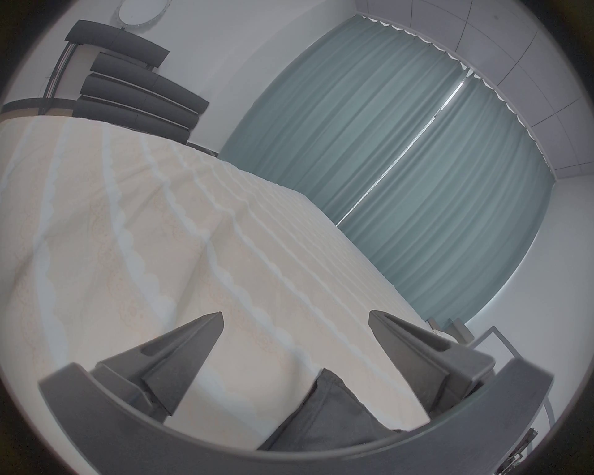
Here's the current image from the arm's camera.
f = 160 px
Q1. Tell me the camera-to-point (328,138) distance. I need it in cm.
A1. Roughly 132.0 cm.

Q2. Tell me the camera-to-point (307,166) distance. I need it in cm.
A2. Roughly 141.0 cm.

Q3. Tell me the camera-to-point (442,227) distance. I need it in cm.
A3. Roughly 104.8 cm.

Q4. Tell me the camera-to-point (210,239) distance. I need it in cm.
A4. Roughly 17.4 cm.

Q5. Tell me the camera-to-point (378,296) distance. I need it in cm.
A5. Roughly 51.7 cm.

